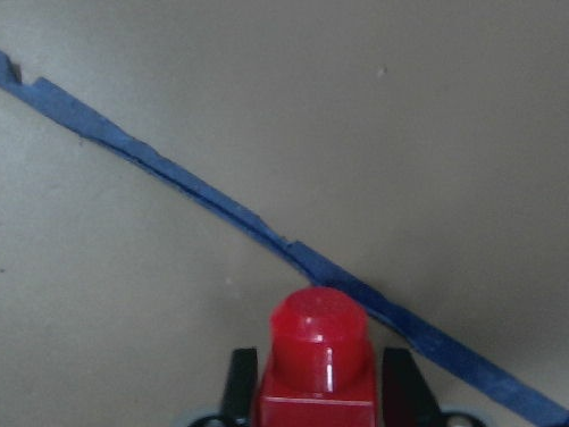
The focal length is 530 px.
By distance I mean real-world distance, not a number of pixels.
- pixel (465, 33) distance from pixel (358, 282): 0.08 meters
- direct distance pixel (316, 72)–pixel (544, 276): 0.09 meters
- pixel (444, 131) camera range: 0.14 meters
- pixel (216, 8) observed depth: 0.14 meters
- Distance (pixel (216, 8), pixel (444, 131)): 0.07 meters
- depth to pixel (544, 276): 0.15 meters
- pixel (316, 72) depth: 0.14 meters
